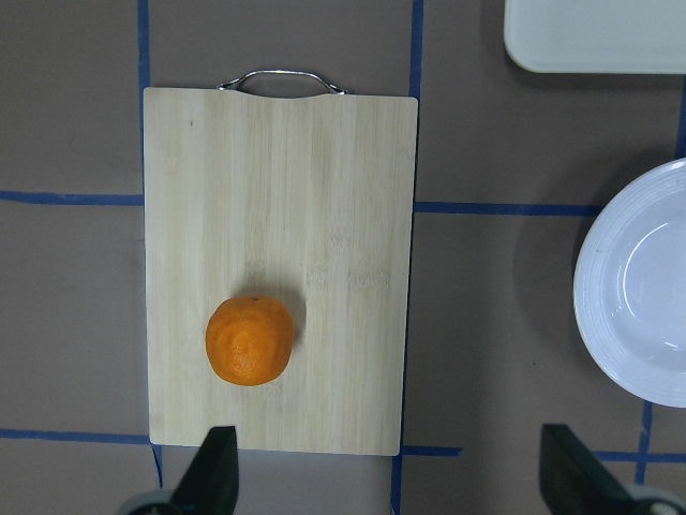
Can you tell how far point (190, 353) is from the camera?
0.474 m
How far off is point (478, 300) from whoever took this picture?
0.469 m
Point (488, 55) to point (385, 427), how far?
0.355 m
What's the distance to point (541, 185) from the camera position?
0.452 m
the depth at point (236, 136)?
0.445 m
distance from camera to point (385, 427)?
0.481 m
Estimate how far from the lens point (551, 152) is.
0.447 m
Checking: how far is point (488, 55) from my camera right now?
0.436 m
